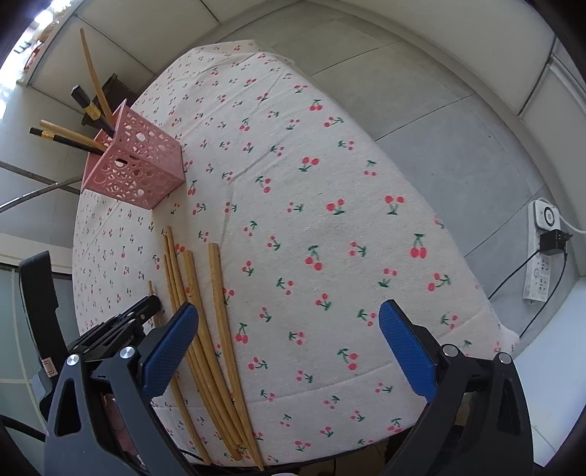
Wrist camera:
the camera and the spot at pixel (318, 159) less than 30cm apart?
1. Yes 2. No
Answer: 1.
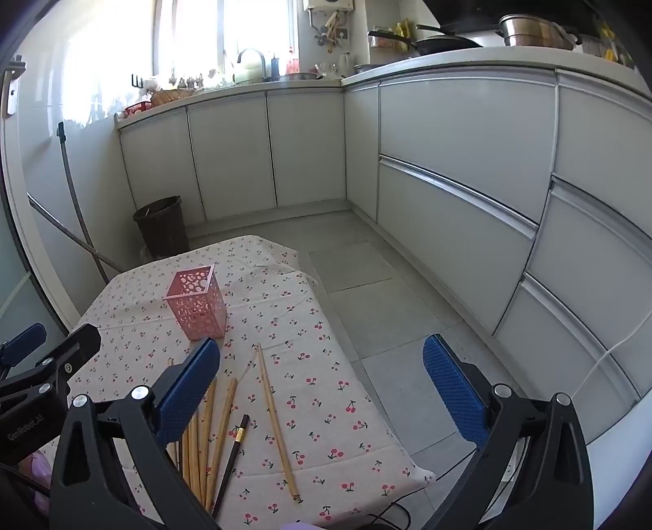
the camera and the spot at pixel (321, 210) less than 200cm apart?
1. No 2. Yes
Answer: 2.
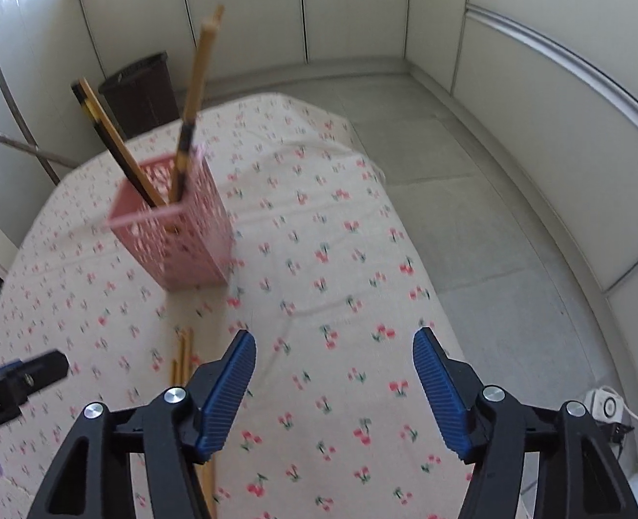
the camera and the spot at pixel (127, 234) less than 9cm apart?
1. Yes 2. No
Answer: 2.
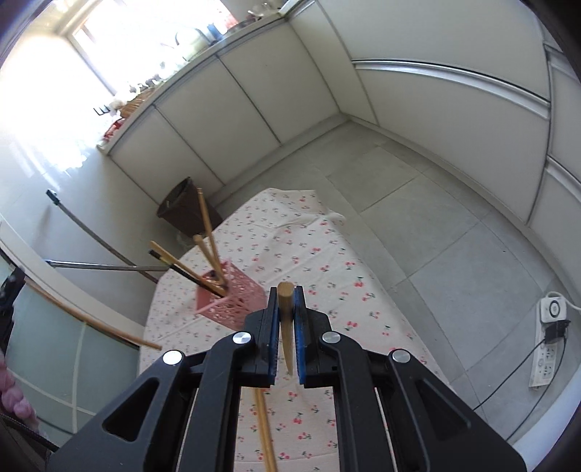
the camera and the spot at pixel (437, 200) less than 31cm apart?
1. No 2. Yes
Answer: 1.
